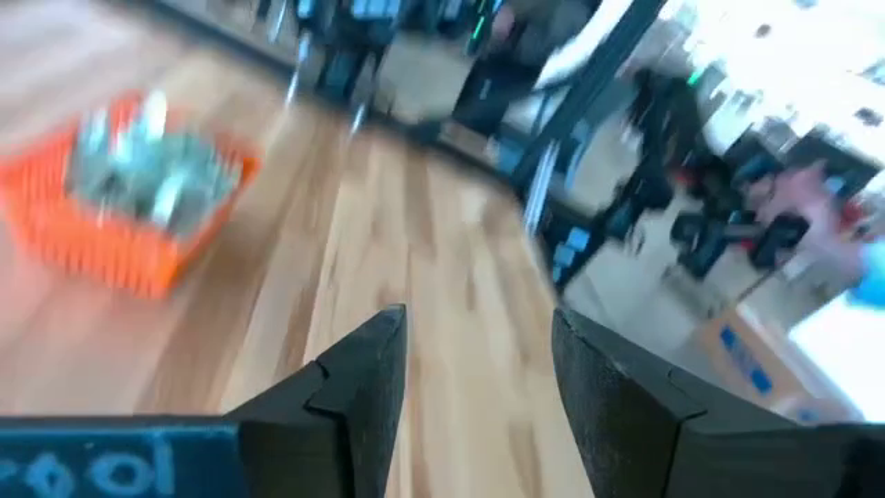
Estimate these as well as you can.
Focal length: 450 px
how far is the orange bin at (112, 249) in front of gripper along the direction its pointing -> It's 16.4 centimetres.
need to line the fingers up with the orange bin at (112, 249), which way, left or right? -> For the orange bin at (112, 249), it's left.
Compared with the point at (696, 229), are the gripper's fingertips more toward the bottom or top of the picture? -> The gripper's fingertips are closer to the bottom edge than the point at (696, 229).
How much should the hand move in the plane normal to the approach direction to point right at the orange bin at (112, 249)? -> You'd move 21.9 centimetres to the left and 3.7 centimetres down.
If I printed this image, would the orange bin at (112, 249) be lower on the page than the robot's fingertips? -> No.
